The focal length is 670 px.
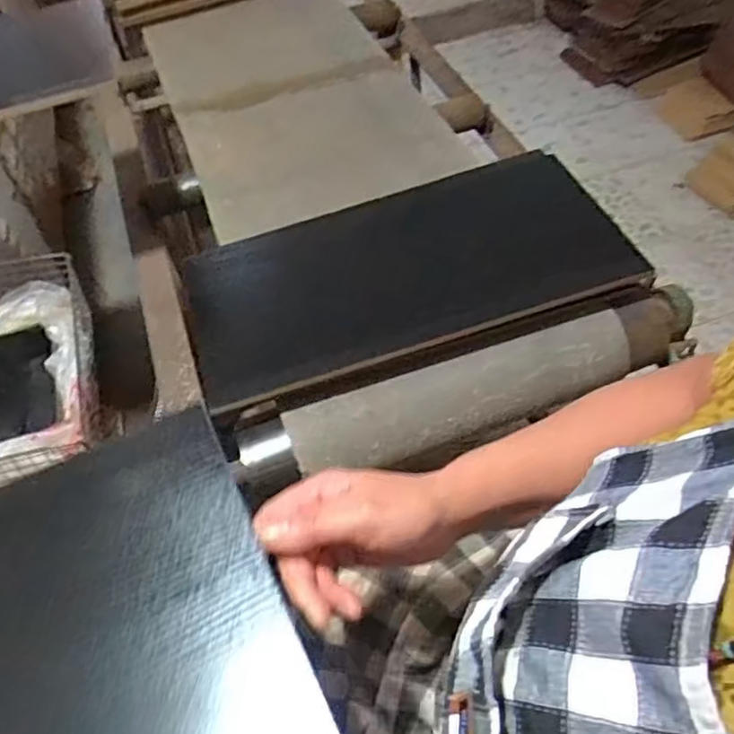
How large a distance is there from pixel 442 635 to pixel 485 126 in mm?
874

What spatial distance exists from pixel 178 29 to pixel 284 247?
0.853m

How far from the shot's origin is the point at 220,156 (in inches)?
40.53

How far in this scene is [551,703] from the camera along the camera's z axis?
282mm

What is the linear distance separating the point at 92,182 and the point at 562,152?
1.723 m

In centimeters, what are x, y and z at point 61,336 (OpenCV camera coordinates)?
(-32.0, -3.1, 69.9)

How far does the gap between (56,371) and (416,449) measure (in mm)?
383

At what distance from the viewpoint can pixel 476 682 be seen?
12.02 inches

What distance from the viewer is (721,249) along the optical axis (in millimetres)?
2033

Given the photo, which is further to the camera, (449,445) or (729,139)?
(729,139)

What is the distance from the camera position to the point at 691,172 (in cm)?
226.2

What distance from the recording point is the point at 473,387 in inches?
29.61

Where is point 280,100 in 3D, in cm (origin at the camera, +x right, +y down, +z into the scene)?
(-15.4, -47.2, 118.4)

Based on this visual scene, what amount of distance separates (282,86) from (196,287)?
57.0cm

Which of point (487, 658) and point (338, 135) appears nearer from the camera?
point (487, 658)

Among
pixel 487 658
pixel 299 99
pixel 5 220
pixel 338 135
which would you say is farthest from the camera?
pixel 5 220

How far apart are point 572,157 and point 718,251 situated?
2.182ft

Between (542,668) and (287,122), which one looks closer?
(542,668)

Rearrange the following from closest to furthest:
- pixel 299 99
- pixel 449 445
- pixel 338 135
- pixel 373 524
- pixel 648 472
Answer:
1. pixel 648 472
2. pixel 373 524
3. pixel 449 445
4. pixel 338 135
5. pixel 299 99

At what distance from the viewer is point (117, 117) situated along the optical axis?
139.4cm

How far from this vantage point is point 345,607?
0.380m

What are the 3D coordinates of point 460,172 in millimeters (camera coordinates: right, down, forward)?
(131, -271, 932)

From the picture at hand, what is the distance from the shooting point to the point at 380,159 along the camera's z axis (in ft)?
3.228
